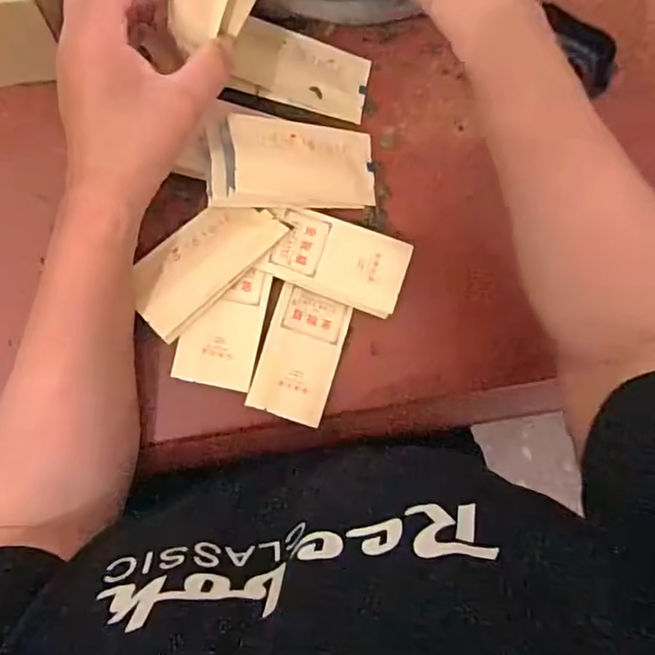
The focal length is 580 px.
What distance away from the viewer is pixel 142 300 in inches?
14.51

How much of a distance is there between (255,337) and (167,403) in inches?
3.00

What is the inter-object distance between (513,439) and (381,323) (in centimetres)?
20.6

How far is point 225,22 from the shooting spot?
12.80 inches

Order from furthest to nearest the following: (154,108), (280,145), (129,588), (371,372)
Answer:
(371,372) > (280,145) > (154,108) > (129,588)

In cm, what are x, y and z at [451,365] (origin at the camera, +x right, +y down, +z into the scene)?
(8.8, 2.8, 41.8)

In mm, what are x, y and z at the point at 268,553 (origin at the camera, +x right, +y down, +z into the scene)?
(-30, 113, 283)

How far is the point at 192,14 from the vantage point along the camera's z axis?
31.5 cm

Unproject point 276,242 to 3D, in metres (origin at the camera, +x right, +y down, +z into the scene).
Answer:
(-0.035, -0.056, 0.393)

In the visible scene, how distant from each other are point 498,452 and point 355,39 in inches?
14.51

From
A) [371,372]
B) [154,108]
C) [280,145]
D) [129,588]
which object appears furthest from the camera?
[371,372]

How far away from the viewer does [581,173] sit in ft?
1.046

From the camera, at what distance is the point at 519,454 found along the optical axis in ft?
1.728

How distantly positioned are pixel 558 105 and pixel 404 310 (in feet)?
0.530

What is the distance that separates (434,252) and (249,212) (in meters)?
0.131

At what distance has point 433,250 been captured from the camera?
1.354 feet

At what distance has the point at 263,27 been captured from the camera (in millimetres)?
402

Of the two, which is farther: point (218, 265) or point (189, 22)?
point (218, 265)

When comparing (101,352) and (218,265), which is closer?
(101,352)

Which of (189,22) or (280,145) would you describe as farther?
(280,145)

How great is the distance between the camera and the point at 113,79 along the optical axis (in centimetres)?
30.0

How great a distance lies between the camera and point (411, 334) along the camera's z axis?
416 millimetres

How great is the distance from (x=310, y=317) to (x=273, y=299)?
28mm
